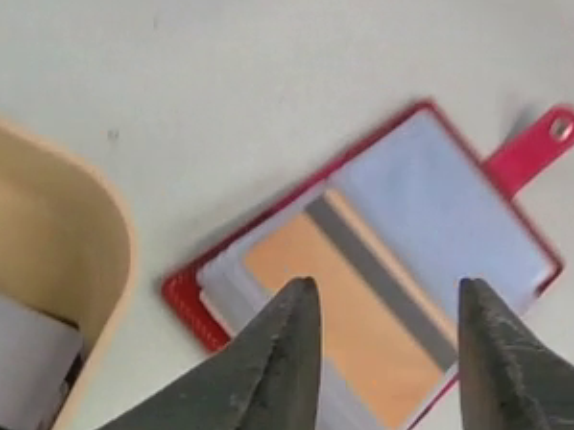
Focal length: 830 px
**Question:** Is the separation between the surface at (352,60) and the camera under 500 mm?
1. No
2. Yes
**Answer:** 2

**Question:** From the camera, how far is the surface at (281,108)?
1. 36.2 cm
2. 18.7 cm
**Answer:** 1

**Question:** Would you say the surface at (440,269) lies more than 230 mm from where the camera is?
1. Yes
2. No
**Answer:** 1

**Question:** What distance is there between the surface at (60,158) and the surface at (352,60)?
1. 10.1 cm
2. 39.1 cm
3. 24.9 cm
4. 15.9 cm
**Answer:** 4

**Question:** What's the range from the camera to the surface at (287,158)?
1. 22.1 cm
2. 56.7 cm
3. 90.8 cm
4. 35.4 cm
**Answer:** 4

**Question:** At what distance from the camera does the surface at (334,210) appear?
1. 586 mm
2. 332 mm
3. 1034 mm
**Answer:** 2

